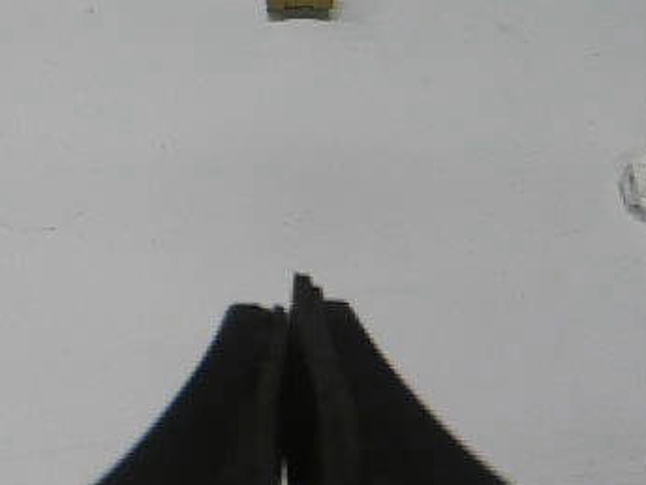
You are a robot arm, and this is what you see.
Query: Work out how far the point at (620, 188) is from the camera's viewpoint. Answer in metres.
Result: Roughly 0.410m from the viewpoint.
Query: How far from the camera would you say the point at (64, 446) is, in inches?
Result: The point at (64, 446) sits about 13.1in away.
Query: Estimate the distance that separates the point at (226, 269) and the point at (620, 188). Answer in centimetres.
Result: Looks like 17.7cm.
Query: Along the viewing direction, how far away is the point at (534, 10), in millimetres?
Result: The depth is 472mm.
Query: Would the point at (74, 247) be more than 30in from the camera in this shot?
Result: no
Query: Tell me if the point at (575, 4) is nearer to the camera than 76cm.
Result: yes
